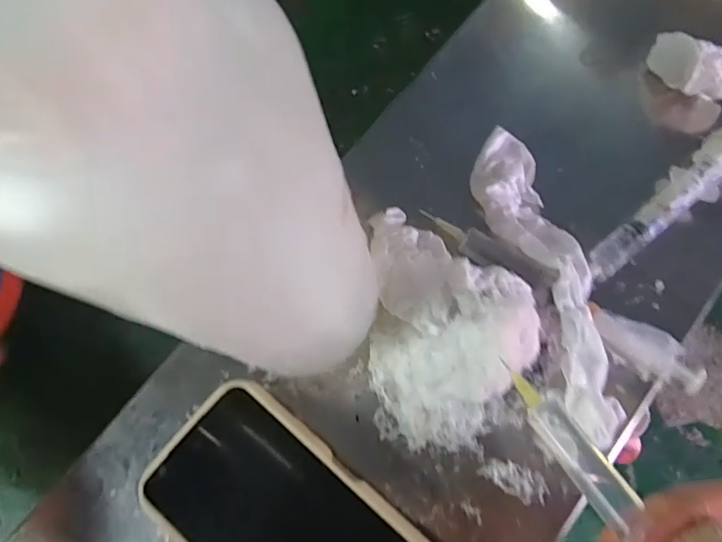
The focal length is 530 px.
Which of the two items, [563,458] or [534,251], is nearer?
[563,458]

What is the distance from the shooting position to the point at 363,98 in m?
0.41

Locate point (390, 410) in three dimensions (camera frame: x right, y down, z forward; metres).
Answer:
(0.018, 0.078, 0.297)

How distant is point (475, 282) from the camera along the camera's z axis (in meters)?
0.28

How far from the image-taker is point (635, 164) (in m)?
0.33

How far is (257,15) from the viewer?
0.441 ft

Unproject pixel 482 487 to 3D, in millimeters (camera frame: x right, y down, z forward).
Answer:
(68, 118, 284)

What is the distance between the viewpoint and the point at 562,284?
0.920 feet

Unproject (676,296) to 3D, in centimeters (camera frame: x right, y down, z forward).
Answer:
(18.8, 1.5, 30.2)

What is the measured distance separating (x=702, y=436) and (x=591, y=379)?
2.857ft

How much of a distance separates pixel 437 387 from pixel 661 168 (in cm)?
20.2

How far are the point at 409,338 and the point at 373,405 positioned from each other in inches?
1.71

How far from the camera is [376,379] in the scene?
300 millimetres

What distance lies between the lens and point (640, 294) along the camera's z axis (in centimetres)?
30.5

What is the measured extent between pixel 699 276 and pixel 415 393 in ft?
0.60

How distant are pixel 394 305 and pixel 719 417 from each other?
3.100 ft

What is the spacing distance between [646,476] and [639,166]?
0.82 m

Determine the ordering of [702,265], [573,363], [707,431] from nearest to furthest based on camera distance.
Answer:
[573,363], [702,265], [707,431]

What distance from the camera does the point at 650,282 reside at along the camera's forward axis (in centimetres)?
30.6

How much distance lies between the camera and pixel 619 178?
0.34 metres

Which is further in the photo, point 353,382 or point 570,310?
point 353,382

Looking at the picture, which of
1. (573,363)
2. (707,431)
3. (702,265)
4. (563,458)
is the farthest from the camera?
(707,431)
